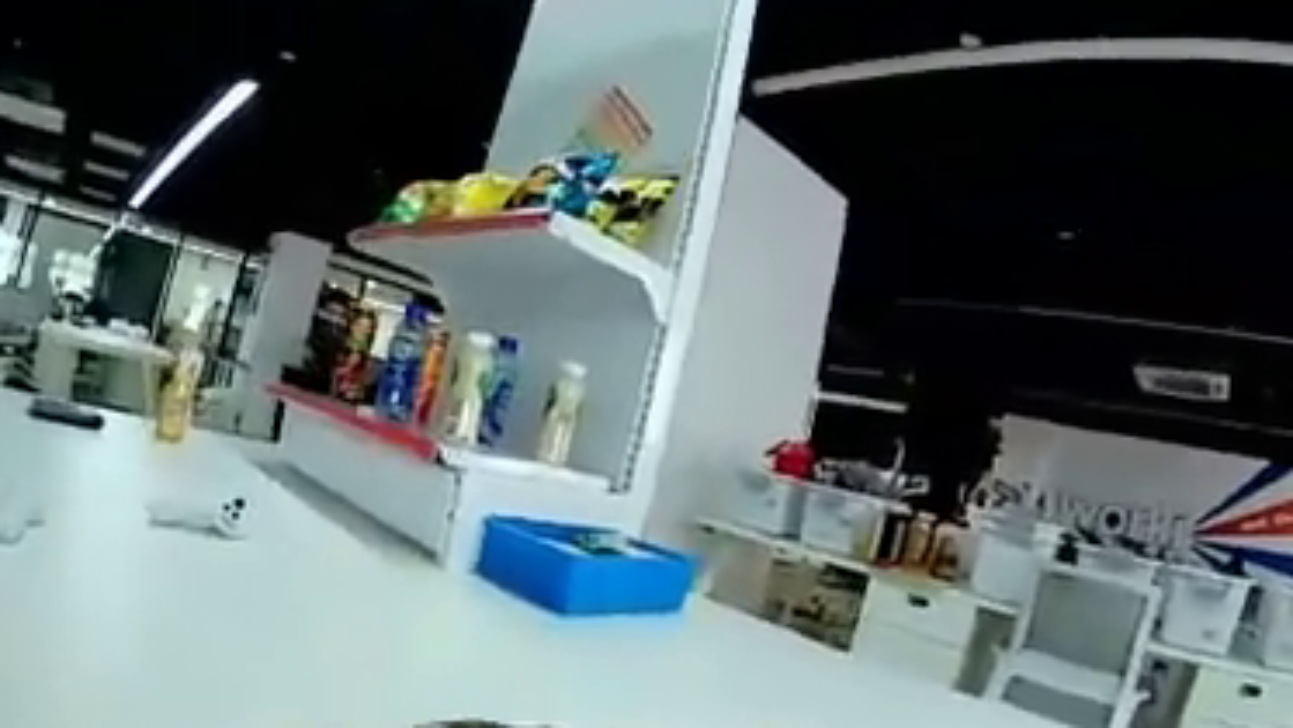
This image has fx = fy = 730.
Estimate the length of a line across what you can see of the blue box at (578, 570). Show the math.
Physical size ≈ 31.3 cm
Endpoints: (478, 554), (687, 588)
Size in pixels = sqrt((687 - 478)^2 + (588 - 554)^2) = 212 px
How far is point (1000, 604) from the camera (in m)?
1.885
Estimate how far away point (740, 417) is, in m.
3.210
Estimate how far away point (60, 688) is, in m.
0.357
